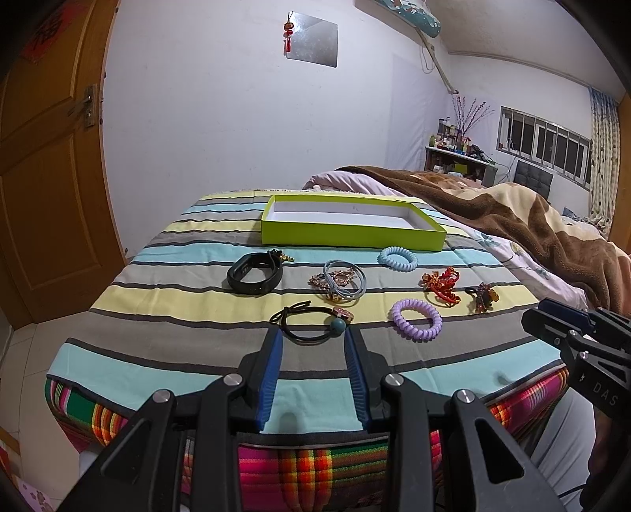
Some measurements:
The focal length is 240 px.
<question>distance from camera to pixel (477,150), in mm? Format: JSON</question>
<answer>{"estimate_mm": 1716}</answer>
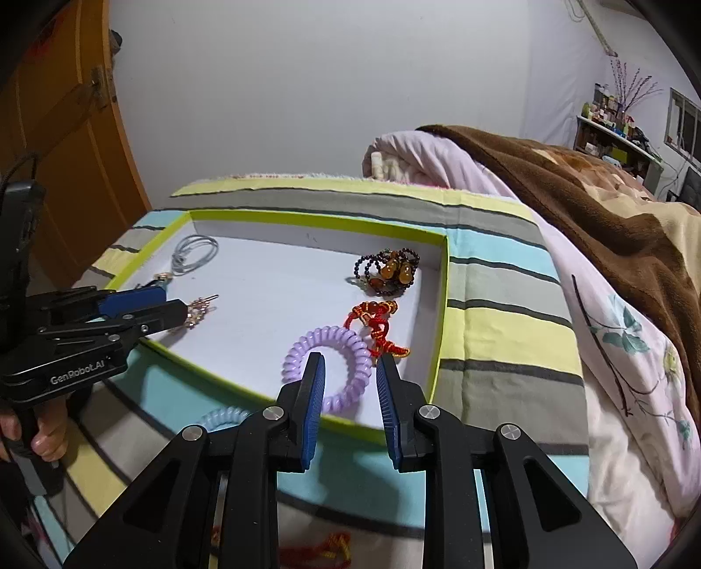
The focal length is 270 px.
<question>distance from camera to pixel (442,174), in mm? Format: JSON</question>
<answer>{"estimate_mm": 442}</answer>
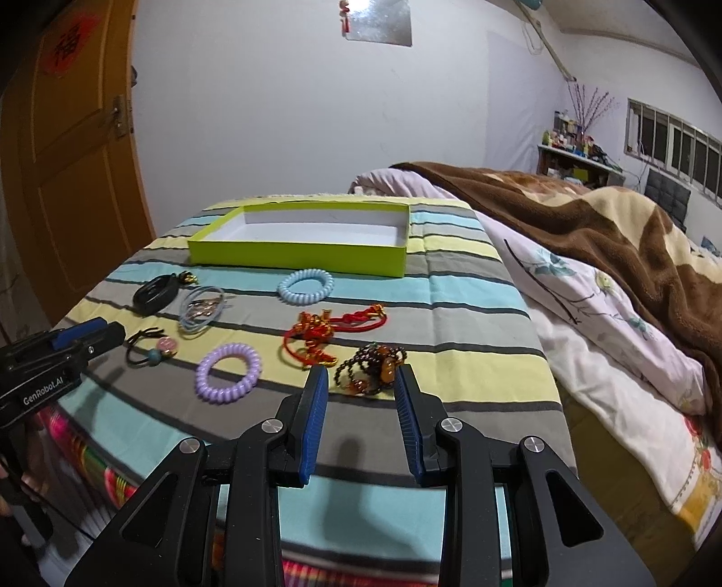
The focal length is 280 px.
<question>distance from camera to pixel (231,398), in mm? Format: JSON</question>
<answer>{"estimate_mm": 163}</answer>
